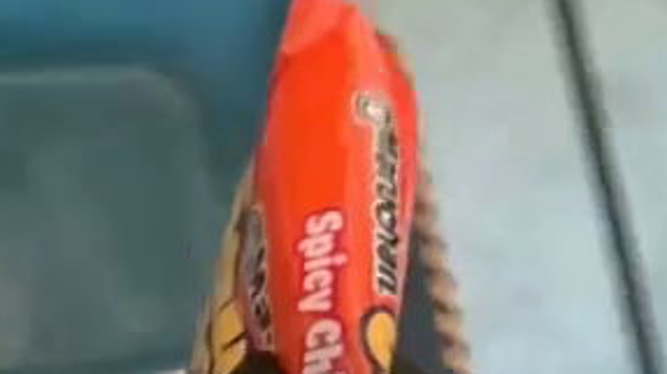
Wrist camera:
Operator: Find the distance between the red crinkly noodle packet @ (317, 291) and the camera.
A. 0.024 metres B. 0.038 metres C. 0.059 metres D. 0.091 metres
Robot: D
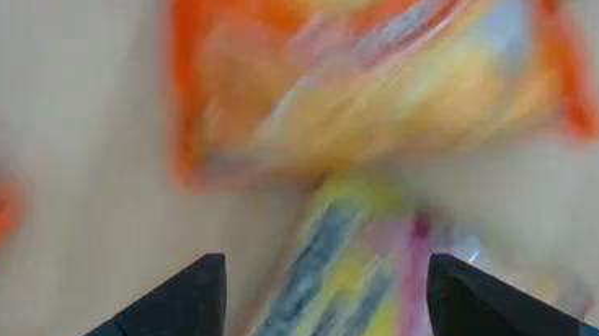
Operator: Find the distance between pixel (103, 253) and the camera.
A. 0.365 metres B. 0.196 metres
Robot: B
